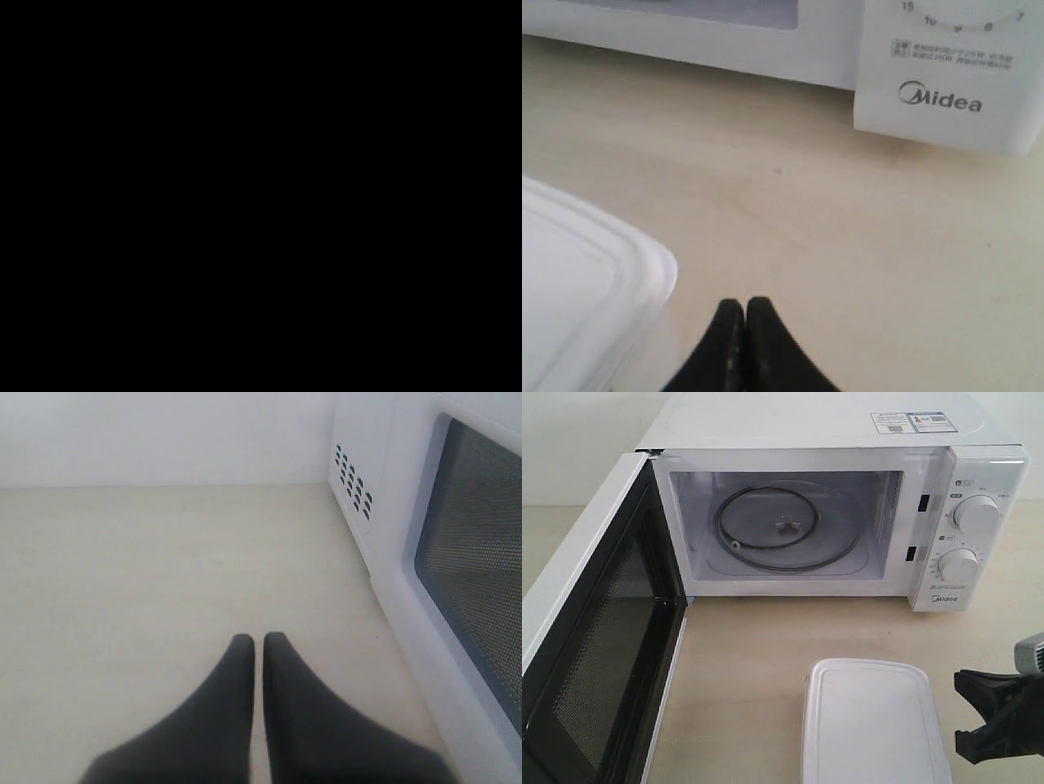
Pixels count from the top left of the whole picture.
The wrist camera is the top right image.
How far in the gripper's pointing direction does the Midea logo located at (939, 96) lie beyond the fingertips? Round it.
11 cm.
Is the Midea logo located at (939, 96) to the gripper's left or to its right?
For the Midea logo located at (939, 96), it's right.
